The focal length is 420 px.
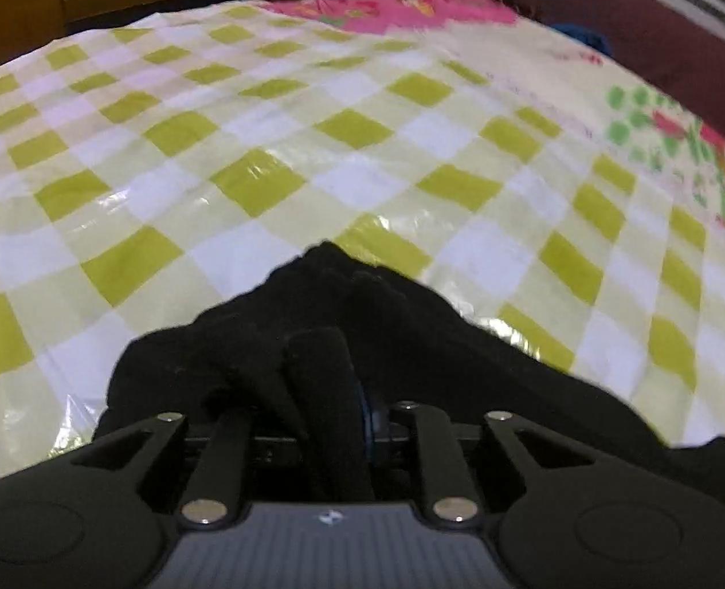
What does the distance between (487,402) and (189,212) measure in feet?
0.696

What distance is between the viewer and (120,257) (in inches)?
8.97

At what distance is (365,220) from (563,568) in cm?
24.5

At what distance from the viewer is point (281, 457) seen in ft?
0.287

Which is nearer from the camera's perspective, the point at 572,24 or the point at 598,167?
the point at 598,167

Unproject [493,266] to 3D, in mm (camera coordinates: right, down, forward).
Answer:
(82, -17, 258)

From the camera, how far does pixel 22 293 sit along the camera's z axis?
19.4 cm

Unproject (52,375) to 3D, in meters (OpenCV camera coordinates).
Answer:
(-0.151, 0.041, 0.168)

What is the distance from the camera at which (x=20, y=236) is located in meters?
0.224

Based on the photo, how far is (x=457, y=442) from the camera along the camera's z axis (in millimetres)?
79

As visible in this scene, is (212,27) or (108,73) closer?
(108,73)

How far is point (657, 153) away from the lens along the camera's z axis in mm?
492

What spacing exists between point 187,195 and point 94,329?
118 mm

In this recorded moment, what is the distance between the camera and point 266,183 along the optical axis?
28.5cm

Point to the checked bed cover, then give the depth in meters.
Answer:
(220, 157), 0.300 meters

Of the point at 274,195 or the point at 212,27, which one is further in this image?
the point at 212,27

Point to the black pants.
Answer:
(278, 346)

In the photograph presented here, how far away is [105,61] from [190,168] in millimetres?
329

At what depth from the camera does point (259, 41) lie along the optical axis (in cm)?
49.2
